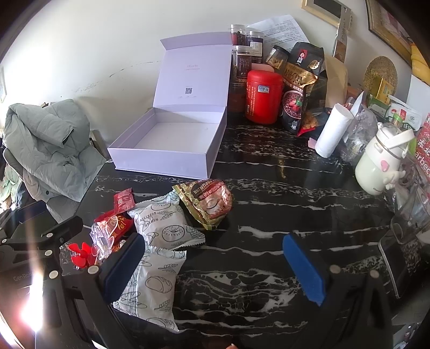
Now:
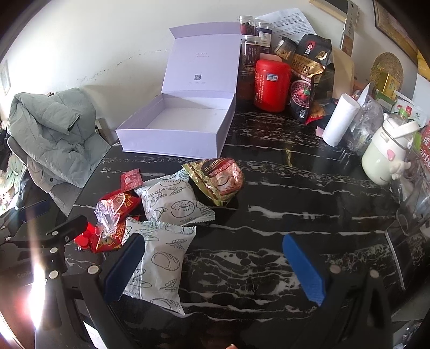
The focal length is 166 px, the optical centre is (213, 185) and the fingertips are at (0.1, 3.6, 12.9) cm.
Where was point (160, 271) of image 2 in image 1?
[154, 294]
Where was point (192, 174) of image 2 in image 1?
[182, 196]
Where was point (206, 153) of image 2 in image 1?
[197, 173]
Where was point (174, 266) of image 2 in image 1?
[167, 288]
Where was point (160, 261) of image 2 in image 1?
[154, 284]
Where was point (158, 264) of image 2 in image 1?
[152, 288]
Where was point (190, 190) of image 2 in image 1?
[180, 214]
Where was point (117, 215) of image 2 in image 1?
[112, 238]
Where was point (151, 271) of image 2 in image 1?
[145, 294]
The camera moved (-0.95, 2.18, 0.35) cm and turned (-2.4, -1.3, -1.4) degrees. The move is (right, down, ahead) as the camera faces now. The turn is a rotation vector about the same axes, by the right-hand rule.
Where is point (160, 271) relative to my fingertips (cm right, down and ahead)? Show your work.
In image 1: (154, 294)
Lens distortion: too large to triangulate
Estimated depth ~ 13.9 cm
Right of the camera ~ -5.1 cm
Down from the camera ~ 8.3 cm
Offset = (right, down, depth) - fingertips = (-5.1, 8.3, 13.9) - (0.1, 3.6, 12.9) = (-5.2, 4.7, 1.0) cm
Would closing now pinch that exact spot? no
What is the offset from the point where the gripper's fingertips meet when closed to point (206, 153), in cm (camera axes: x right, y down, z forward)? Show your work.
In image 1: (197, 173)
Lens distortion: small
Without the rotation = (197, 173) rotated by (2.4, 1.3, 1.4) degrees = (201, 166)
Disparity in y = 166 - 153 = 13 px
Pixels from centre = 166 - 185 = -19 px
Depth = (focal length * move down - pixels from centre * move ahead) / disparity = (166 * 2.18 - (-19) * 0.35) / 13 = (361.88 - (-6.65)) / 13 = 368.53 / 13 = 28.3 cm
Right of the camera = (x - centre x) * depth / focal length = (206 - 213) * 28.3 / 166 = -1.2 cm
Down from the camera = (y - centre y) * depth / focal length = (153 - 185) * 28.3 / 166 = -5.5 cm
Offset = (right, down, depth) - fingertips = (-1.2, -5.5, 28.3) - (0.1, 3.6, 12.9) = (-1.3, -9.1, 15.4) cm
Would closing now pinch that exact spot? no
